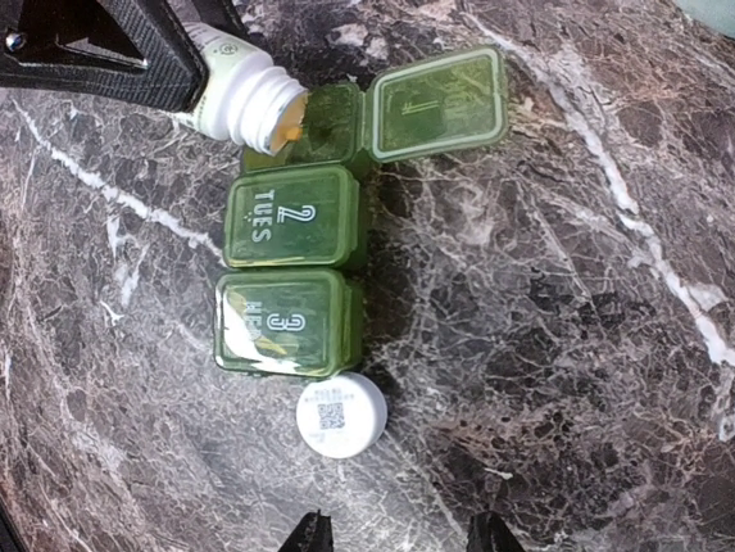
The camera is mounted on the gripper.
A list of the two items meant to run from left to right was accidentally written right to left. Which item heads that mistaken list, the lid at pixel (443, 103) or the white pill bottle at pixel (252, 103)? -> The lid
If a caption for this image read 'the lid is on the right, the white pill bottle at pixel (252, 103) is on the left', would the caption contain an error? -> No
